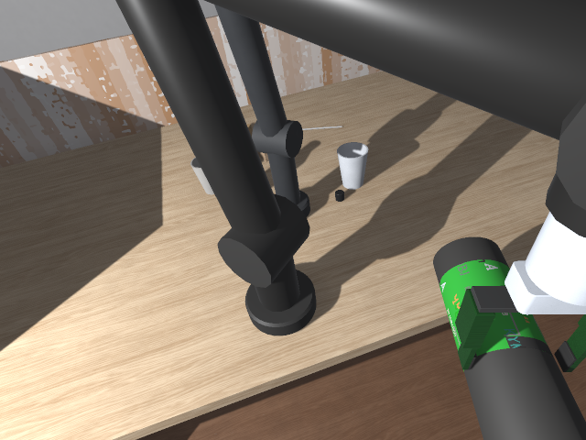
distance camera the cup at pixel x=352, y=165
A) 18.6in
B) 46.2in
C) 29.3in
C
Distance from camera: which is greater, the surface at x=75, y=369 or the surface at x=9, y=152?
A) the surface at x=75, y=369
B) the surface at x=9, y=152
B
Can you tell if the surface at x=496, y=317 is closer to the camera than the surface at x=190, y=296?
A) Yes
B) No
A
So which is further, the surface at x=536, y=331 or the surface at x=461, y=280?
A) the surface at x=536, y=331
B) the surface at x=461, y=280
B
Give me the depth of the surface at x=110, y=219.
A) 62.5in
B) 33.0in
B
